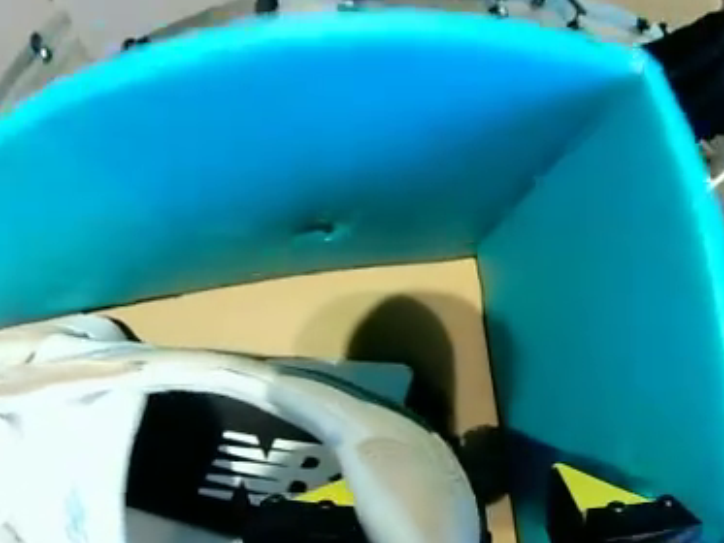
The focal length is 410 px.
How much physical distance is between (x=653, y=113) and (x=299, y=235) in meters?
0.115

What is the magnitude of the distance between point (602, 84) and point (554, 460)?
0.396 feet

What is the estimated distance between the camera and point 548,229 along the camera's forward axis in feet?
0.375

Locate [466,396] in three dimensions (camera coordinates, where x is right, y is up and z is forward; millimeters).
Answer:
(47, -57, 176)

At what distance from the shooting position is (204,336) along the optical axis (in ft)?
0.605

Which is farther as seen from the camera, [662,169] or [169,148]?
[169,148]

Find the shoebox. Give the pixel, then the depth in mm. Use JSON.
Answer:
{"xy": [612, 287], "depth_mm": 84}

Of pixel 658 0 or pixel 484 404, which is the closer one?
pixel 484 404

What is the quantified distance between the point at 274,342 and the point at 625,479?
0.151 metres

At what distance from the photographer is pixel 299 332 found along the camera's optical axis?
0.185m

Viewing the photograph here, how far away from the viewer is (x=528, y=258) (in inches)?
5.14

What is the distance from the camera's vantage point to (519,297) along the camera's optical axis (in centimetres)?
14.2

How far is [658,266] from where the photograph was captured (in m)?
0.066

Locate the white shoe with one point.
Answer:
(76, 425)

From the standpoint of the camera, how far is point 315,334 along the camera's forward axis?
0.184m

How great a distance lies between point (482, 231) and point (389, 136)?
0.081 m

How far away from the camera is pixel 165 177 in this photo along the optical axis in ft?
0.310

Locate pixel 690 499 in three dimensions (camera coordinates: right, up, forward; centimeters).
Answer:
(6.5, -4.7, 5.4)

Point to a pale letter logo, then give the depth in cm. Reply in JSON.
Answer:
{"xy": [266, 466], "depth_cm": 15.1}

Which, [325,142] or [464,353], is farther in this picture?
[464,353]
